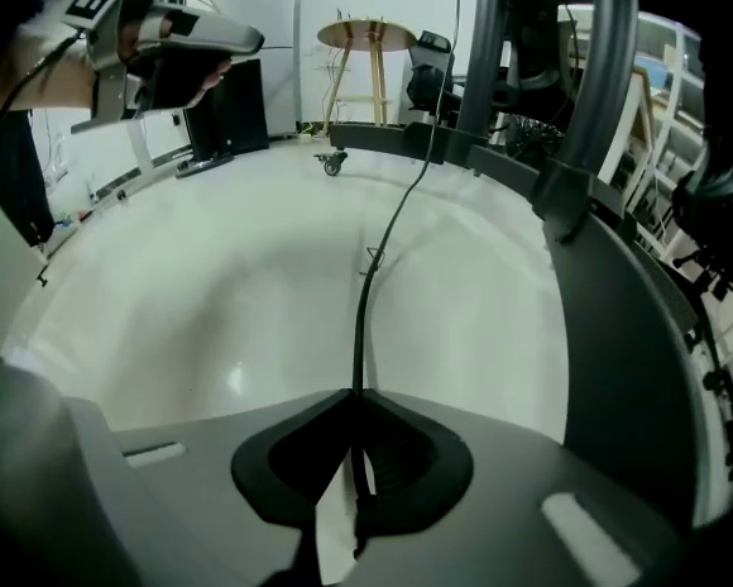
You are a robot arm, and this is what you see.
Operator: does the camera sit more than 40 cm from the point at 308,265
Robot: No.
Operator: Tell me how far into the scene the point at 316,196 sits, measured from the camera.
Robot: Looks like 34.2 cm.
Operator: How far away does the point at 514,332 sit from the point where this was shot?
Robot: Close to 16.6 cm.
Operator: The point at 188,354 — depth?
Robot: Somewhere near 12.3 cm.
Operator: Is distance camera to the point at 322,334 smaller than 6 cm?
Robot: No.
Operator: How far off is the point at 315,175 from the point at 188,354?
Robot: ~48.2 cm
